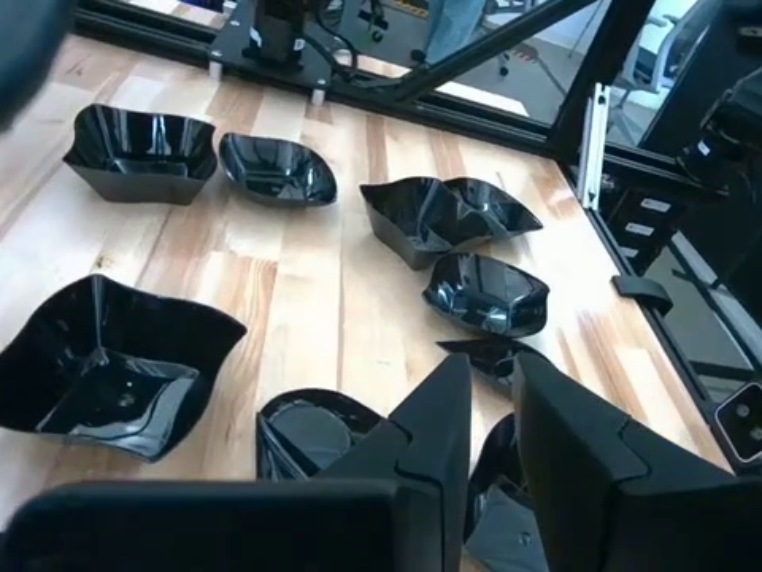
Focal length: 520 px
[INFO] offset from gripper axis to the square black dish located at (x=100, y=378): 0.185m left, 0.074m down
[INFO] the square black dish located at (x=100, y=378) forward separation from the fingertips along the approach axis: 0.129m
